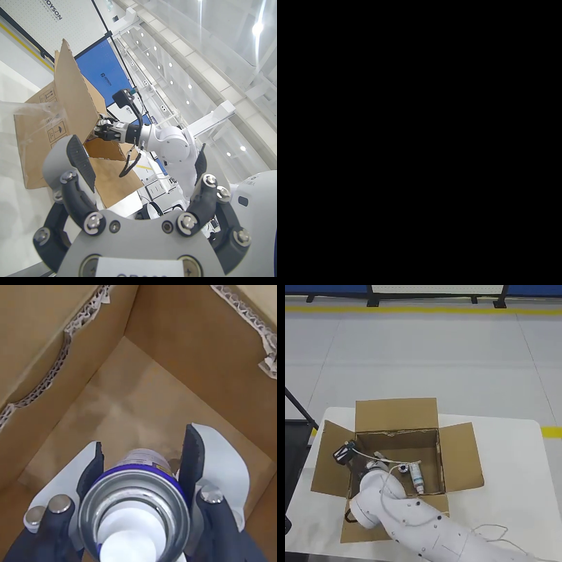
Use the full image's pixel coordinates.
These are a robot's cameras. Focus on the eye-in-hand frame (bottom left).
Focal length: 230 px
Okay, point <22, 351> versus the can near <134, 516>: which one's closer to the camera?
can near <134, 516>

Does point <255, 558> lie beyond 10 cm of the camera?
no

